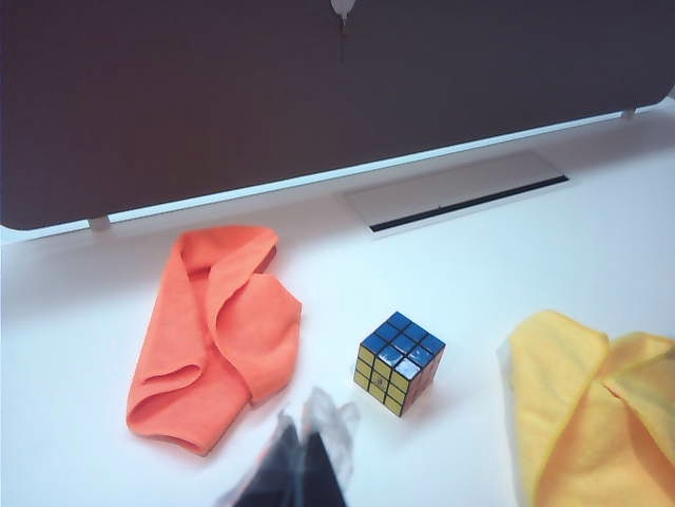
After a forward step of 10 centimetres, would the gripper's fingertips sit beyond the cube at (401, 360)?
No.
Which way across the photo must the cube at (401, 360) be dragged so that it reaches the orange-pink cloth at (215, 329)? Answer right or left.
Left.
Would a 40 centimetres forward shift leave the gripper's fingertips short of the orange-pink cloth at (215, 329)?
No.
